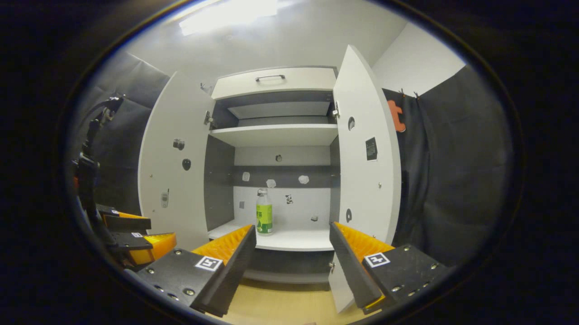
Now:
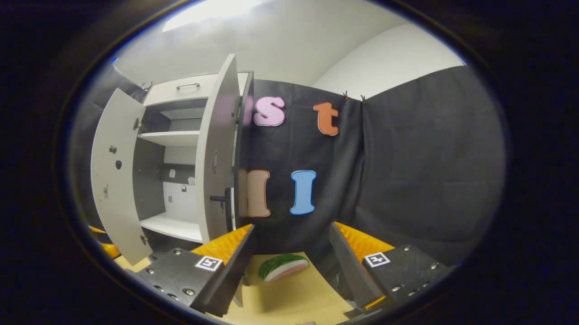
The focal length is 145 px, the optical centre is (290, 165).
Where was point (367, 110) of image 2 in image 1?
[423, 107]
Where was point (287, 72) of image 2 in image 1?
hidden
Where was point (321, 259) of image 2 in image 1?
hidden
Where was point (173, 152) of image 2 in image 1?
[244, 154]
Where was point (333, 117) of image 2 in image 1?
[398, 114]
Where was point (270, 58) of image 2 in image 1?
[314, 60]
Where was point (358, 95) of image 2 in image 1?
[411, 92]
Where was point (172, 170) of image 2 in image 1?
[245, 173]
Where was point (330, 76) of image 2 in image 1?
[376, 75]
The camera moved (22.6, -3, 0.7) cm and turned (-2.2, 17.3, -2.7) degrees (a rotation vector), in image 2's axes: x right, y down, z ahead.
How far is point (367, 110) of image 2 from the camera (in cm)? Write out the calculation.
Match in image 1: (423, 107)
Lens distortion: too large to triangulate
Estimated depth: about 91.6 cm
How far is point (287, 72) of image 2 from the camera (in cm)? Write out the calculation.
Match in image 1: hidden, so can't triangulate
Estimated depth: about 175.8 cm
